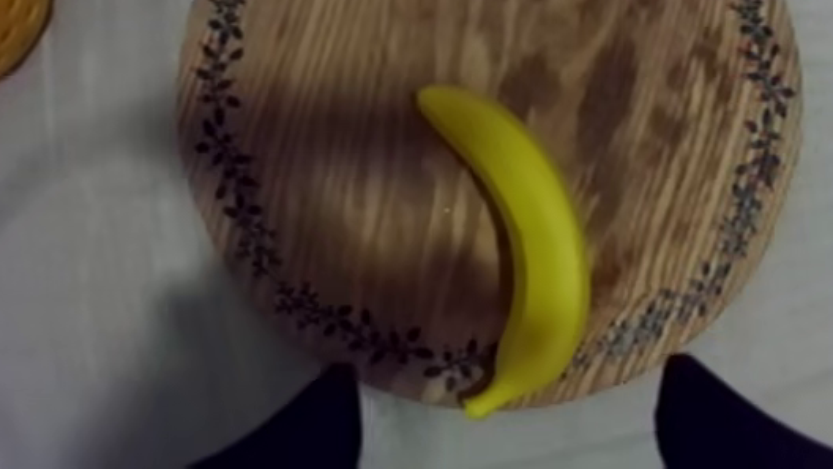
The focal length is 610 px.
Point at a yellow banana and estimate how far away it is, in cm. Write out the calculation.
Location: (483, 131)
Edge pixels: (490, 99), (535, 391)
Span in the image = sqrt((535 - 490)**2 + (391 - 99)**2) = 295 px
Real span ~ 14.0 cm
Distance from the camera = focal length * real span / span in the image = 610 * 14.0 / 295 = 28.9 cm
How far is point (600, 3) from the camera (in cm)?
31.1
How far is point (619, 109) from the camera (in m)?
0.31
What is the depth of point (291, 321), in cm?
29.0
